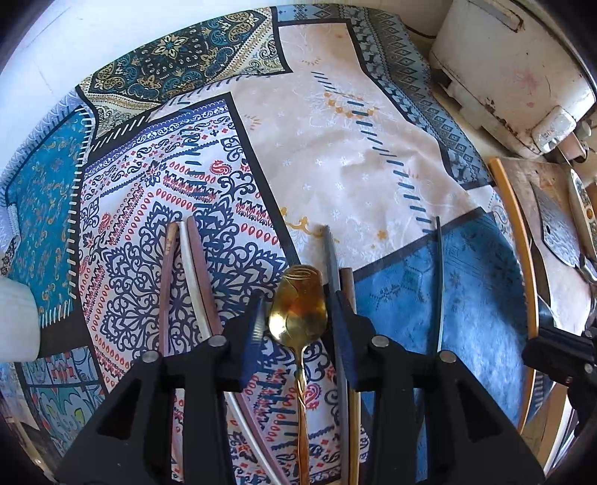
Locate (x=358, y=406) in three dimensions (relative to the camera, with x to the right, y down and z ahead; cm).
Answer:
(3.7, 10.3, 11.1)

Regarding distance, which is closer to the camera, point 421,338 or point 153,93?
point 421,338

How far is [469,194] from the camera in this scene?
0.506 ft

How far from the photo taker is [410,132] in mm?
180

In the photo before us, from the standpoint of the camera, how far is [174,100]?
0.573ft

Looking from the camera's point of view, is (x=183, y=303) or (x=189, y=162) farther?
(x=189, y=162)

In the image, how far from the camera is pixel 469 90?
176 millimetres

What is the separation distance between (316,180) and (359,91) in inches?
5.46

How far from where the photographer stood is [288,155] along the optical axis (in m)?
0.163

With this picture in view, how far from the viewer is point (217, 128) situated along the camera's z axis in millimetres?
169

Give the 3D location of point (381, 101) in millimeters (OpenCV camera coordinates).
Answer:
(88, -149, 202)

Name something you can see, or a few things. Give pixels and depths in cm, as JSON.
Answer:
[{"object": "gold spoon", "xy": [299, 306], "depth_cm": 11.0}, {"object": "patterned cloth", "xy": [336, 149], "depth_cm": 16.8}, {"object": "grey chopstick", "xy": [332, 269], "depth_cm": 13.6}]

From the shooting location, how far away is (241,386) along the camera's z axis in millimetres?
66

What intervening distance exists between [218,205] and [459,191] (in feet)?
0.630

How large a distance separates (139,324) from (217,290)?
2.49 inches

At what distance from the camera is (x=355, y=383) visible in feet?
0.216

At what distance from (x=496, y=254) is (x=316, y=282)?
16.4 centimetres

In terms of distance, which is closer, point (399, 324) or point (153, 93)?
point (399, 324)
